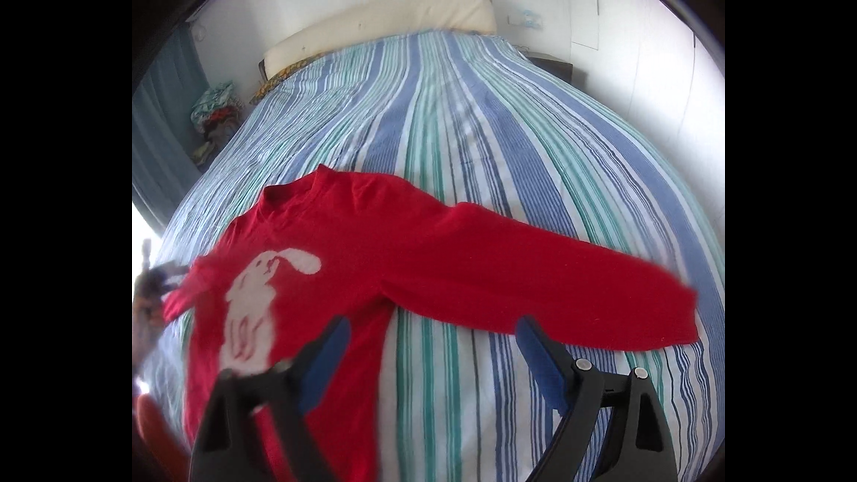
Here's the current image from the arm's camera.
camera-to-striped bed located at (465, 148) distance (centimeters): 32.2
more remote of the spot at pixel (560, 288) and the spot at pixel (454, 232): spot at pixel (454, 232)
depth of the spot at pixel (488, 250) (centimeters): 20.3
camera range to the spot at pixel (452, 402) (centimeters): 15.8
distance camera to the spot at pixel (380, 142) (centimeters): 37.6
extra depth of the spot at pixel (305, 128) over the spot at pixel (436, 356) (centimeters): 39.1
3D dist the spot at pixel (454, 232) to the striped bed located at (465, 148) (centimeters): 17.7
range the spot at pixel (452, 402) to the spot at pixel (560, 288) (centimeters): 13.3
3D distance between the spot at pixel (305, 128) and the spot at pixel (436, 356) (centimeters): 74.6
